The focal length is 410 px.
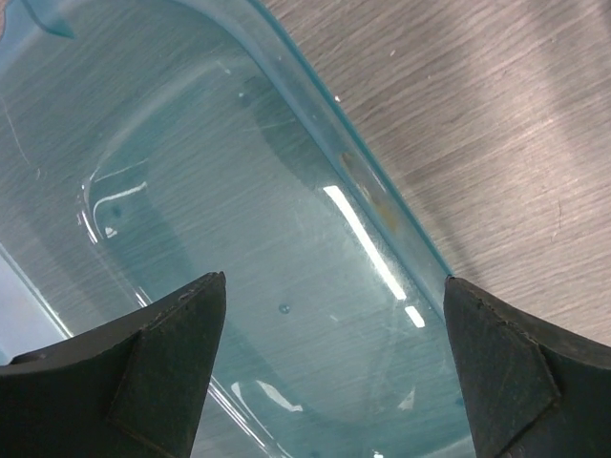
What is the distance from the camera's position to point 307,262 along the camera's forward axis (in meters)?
0.263

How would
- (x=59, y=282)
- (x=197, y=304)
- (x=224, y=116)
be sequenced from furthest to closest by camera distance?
(x=59, y=282)
(x=224, y=116)
(x=197, y=304)

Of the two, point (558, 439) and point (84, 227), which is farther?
point (84, 227)

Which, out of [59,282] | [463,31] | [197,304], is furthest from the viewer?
[59,282]

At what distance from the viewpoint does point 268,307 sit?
28.5 cm

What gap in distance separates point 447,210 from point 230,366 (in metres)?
0.200

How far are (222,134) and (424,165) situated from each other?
11.9 centimetres

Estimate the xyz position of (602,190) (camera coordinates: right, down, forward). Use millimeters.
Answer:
(150, -20, 195)

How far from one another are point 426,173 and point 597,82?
89mm

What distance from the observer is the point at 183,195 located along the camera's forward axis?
0.274 meters

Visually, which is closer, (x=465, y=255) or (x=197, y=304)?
(x=197, y=304)

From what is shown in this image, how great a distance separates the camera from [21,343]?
1.260ft

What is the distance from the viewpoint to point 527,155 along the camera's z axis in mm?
201

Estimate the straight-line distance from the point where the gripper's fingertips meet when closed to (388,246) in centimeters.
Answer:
10.1

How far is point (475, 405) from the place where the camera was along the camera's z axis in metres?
0.111

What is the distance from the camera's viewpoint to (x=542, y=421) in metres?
0.073

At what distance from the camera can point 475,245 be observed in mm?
225

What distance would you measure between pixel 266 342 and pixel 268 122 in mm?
153

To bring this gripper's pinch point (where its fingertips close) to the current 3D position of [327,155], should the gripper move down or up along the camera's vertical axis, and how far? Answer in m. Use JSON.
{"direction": "up", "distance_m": 0.061}

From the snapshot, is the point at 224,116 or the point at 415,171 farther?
the point at 224,116

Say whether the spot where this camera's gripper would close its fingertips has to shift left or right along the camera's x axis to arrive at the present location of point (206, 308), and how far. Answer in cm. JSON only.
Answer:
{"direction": "left", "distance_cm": 4.1}

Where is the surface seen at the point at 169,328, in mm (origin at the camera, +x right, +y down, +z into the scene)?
(-33, 24, 103)

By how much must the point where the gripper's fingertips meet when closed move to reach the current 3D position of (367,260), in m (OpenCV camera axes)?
(0.027, 0.000, 0.101)

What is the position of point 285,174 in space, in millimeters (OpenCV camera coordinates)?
(-11, -32, 246)

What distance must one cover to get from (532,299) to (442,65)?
0.457 ft

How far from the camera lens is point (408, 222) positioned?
0.233m

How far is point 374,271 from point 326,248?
1.28 inches
